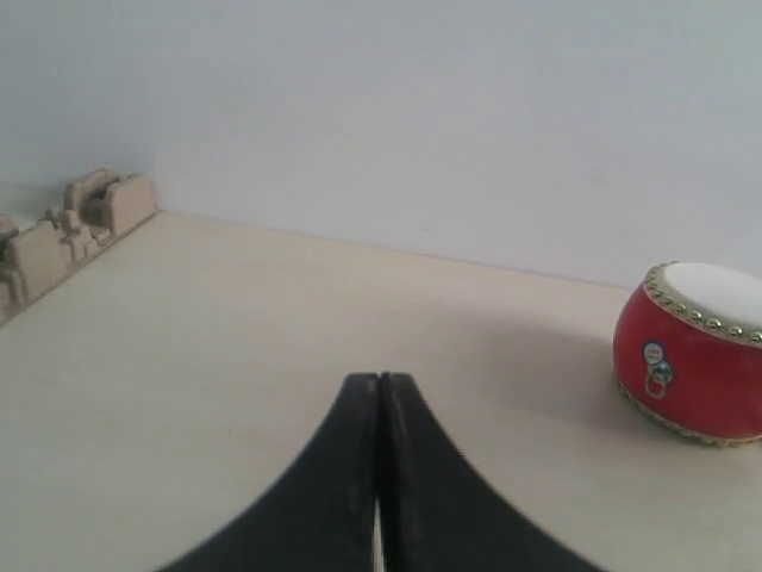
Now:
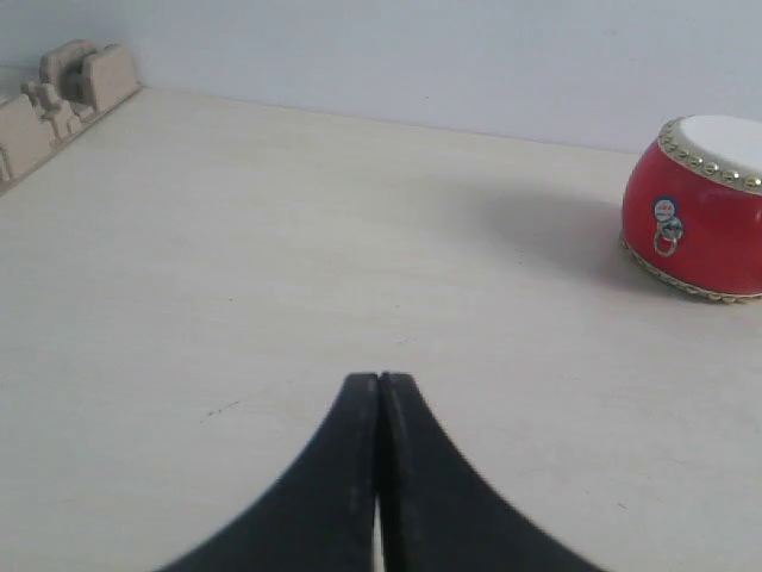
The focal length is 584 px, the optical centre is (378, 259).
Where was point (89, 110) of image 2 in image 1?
[107, 233]
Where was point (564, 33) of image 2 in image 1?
[553, 179]
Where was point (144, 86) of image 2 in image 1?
[161, 210]
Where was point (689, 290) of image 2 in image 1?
[683, 432]
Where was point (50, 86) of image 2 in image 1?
[73, 212]
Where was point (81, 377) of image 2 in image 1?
[73, 511]
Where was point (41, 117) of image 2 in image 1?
[60, 240]
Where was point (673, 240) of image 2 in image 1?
[663, 383]
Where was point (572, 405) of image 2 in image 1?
hidden
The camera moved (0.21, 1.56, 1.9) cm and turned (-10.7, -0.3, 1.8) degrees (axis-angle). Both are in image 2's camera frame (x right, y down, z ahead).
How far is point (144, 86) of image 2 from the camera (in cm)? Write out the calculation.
Match in image 1: (161, 210)
Lens distortion: small
Without the rotation = (161, 210) rotated by (10.7, 0.3, -1.8) degrees = (154, 104)
Shift in y = 104 − 86 = 18 px
Pixels from centre = 104 − 259 = -155 px
Depth = (focal length × move down − pixels from centre × move ahead) / shift = (584 × 1.56 − (-155) × 1.9) / 18 = (911.04 − (-294.5)) / 18 = 1205.54 / 18 = 67.0 cm
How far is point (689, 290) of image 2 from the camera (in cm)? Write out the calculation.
Match in image 1: (683, 432)
Lens distortion: small
Without the rotation = (683, 432) rotated by (10.7, 0.3, -1.8) degrees = (680, 309)
Shift in y = 309 − 290 = 19 px
Pixels from centre = 309 − 259 = 50 px
Depth = (focal length × move down − pixels from centre × move ahead) / shift = (584 × 1.56 − 50 × 1.9) / 19 = (911.04 − 95) / 19 = 816.04 / 19 = 42.9 cm
